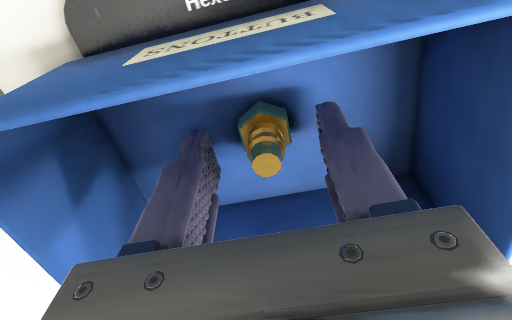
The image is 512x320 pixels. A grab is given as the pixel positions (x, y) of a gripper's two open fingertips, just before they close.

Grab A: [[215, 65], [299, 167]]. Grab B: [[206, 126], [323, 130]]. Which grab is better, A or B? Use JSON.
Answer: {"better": "B", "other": "blocked"}

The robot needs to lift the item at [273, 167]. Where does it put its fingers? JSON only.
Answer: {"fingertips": [[219, 130], [311, 128]]}

